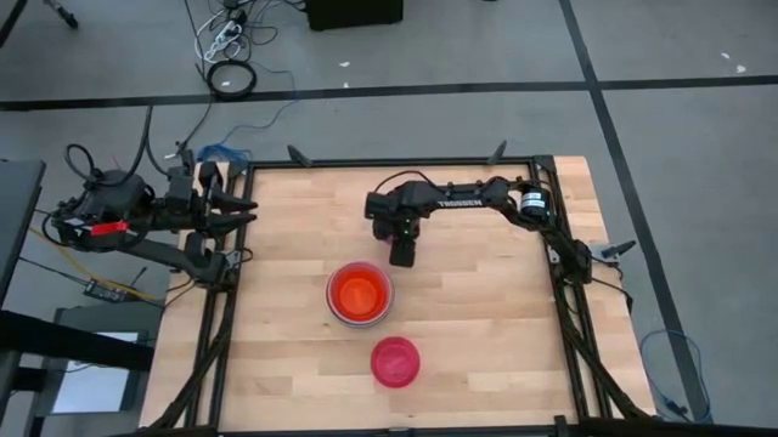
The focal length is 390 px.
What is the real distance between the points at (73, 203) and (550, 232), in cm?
92.1
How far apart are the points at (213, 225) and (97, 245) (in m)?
0.38
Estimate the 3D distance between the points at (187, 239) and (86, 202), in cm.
18.7
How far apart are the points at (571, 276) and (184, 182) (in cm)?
84.6
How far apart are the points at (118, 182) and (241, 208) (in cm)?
18.3
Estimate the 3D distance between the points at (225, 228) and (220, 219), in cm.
2.7
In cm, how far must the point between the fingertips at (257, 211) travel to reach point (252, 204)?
1.5
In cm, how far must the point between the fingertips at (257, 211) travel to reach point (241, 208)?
3.4
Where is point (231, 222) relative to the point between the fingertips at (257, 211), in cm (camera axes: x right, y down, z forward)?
-3.4, 1.9, -2.5
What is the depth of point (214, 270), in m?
0.91
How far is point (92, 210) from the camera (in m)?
0.61
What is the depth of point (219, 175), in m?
0.71
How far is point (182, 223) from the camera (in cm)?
63.5
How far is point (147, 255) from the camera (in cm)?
85.9
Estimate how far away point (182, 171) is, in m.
0.60
